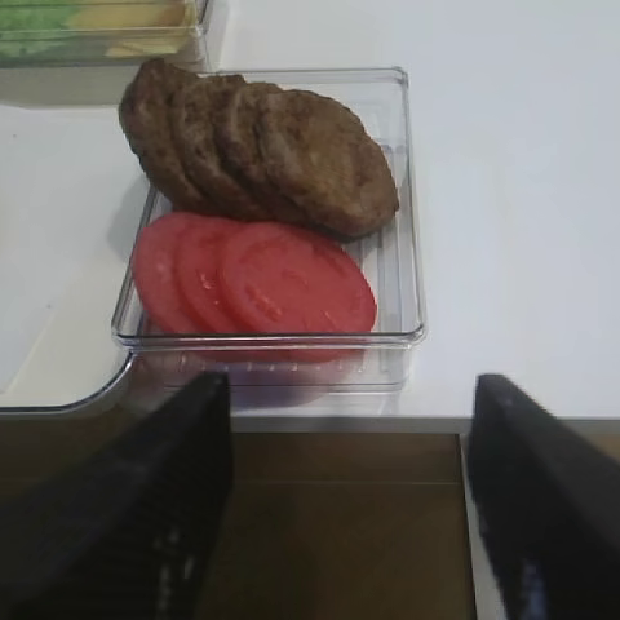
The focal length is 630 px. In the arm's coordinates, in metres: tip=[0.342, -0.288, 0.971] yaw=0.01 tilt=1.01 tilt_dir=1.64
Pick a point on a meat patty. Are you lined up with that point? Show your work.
Meat patty: at (322, 160)
Where the gripper would land if it went straight down: (385, 587)
Offset right in the image ≈ -0.026 m
Offset up in the image ≈ 0.198 m
Image right, in the arm's axes = (cos(yaw), sin(yaw)) = (cos(0.01), sin(0.01)) = (1.000, 0.010)
Image up, in the arm's axes = (-sin(yaw), cos(yaw)) = (-0.010, 1.000)
Move = offset right · image right + offset up · image up = -0.026 · (1.000, 0.010) + 0.198 · (-0.010, 1.000) = (-0.028, 0.198) m
Target = tip + move = (0.342, -0.288) + (-0.028, 0.198) = (0.314, -0.090) m
Distance to move = √((-0.028)² + 0.198²) = 0.200 m
Lined up (within 0.02 m)? 0.200 ≥ 0.02, so no
